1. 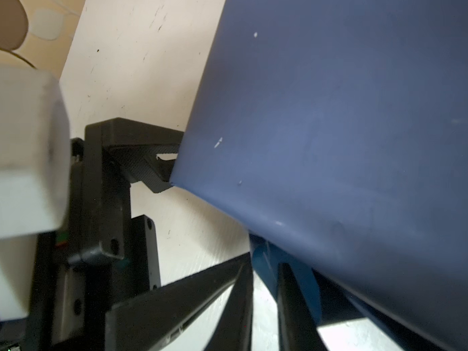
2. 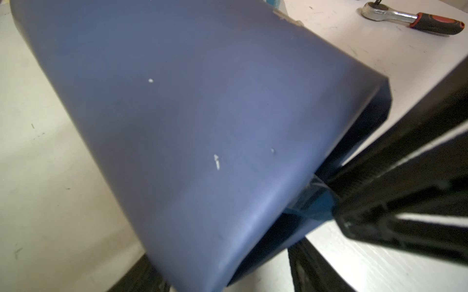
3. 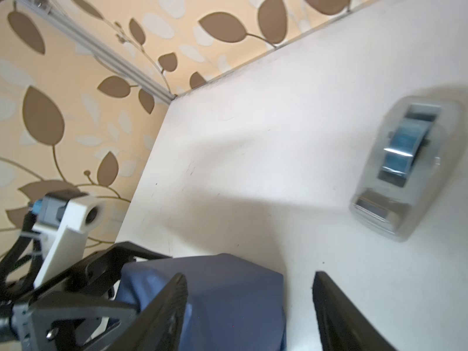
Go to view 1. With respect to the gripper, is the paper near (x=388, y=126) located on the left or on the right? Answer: Right.
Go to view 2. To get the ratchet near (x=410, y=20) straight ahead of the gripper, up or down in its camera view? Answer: Up.
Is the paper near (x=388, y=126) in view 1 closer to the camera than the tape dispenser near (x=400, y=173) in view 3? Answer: Yes.
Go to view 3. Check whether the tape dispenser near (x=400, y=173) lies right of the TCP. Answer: Yes.
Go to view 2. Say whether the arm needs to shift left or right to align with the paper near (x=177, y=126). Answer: Left.
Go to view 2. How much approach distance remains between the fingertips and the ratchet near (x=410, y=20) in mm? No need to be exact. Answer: 251 millimetres.
